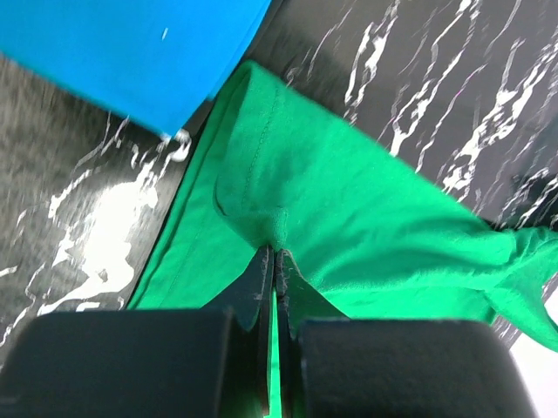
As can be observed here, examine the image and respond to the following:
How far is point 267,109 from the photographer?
7.06 inches

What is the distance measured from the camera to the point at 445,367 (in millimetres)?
32

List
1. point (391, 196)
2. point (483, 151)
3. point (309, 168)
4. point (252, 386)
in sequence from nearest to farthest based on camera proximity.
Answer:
point (252, 386)
point (309, 168)
point (391, 196)
point (483, 151)

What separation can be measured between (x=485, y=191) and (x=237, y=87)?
0.996ft

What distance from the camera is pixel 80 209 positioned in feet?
0.525

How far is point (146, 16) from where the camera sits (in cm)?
11.9

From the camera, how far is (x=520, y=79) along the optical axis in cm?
29.7

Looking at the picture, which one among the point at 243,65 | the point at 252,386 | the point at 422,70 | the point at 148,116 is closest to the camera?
the point at 252,386

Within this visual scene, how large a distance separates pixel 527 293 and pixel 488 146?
0.751 feet

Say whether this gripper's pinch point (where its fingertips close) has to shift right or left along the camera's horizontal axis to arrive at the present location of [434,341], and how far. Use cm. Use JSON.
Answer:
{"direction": "right", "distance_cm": 1.7}

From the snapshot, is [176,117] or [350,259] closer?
[176,117]

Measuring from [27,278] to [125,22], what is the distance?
0.419 ft

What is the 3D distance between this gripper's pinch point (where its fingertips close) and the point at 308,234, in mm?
91

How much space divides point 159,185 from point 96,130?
39mm

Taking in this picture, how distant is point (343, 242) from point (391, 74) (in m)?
0.122

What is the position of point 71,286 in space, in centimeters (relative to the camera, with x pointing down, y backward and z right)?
(3.8, -17.4, -10.8)

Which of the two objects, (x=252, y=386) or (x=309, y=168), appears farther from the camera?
(x=309, y=168)

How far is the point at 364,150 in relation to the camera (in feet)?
0.762

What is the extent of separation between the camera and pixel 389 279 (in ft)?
0.969

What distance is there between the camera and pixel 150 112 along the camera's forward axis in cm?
14.2

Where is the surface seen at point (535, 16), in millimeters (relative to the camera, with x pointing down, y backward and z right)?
(-156, -268, 203)

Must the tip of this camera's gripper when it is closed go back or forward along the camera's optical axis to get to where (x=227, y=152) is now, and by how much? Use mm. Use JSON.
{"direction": "forward", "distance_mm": 31}

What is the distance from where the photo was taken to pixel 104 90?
0.126 metres

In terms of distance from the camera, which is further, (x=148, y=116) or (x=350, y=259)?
(x=350, y=259)

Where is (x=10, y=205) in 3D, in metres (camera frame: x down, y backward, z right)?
(-0.003, -0.145, -0.116)

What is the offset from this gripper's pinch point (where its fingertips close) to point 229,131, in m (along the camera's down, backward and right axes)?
(-0.061, -0.029, -0.025)

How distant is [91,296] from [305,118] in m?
0.154
